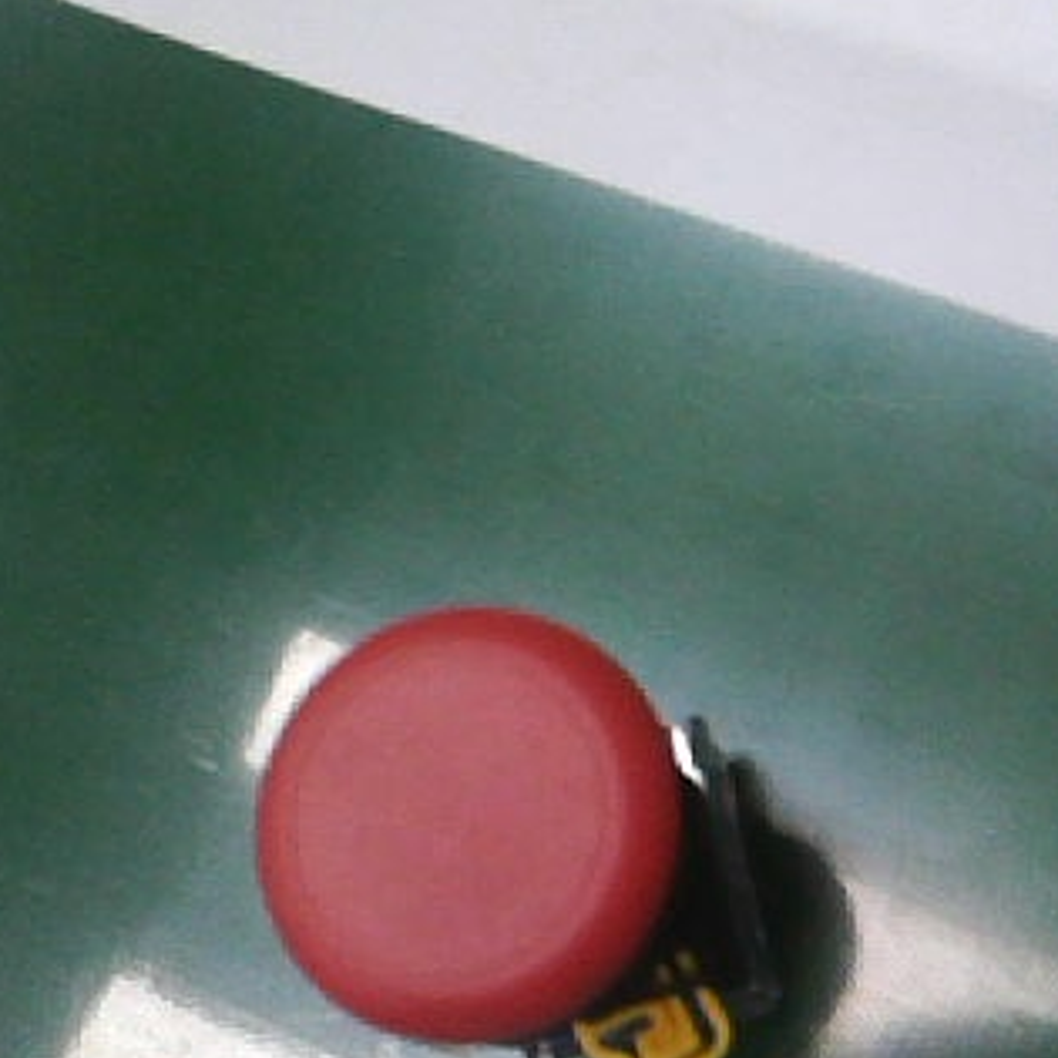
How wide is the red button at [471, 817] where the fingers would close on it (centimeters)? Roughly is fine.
It's about 4 cm across.

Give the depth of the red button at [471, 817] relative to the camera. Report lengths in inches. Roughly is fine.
Roughly 5 in.

